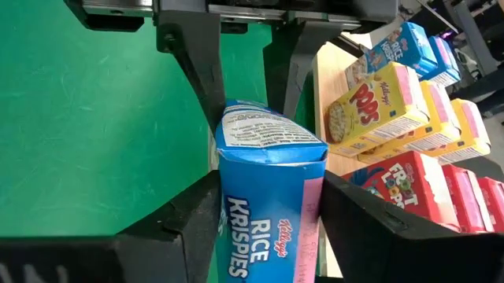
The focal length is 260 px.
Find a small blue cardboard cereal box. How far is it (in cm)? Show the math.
Location: (272, 152)
Endpoints: (223, 191), (320, 191)
Span in pixels = 320 − 223 = 97 px
Actual span ≈ 3.4 cm
Depth = focal length × actual span / span in pixels = 260 × 3.4 / 97 = 9.1 cm
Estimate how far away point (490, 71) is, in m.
2.598
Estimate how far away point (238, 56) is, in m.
0.402
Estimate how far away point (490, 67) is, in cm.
258.3
